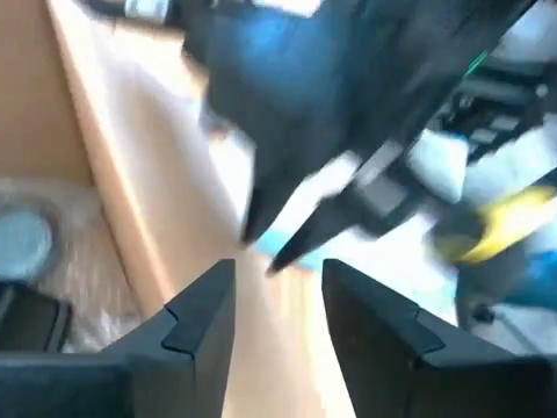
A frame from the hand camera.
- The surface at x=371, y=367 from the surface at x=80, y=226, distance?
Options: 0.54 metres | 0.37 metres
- 0.37 metres
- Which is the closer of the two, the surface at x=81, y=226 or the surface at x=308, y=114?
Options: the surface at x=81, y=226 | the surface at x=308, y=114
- the surface at x=308, y=114
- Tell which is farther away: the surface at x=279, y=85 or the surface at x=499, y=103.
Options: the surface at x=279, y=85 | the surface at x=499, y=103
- the surface at x=499, y=103
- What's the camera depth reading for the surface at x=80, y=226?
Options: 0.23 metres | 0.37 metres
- 0.37 metres
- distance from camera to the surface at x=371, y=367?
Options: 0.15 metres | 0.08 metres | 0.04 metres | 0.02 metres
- 0.08 metres
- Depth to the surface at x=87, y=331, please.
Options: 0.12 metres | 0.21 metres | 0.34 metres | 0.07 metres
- 0.34 metres
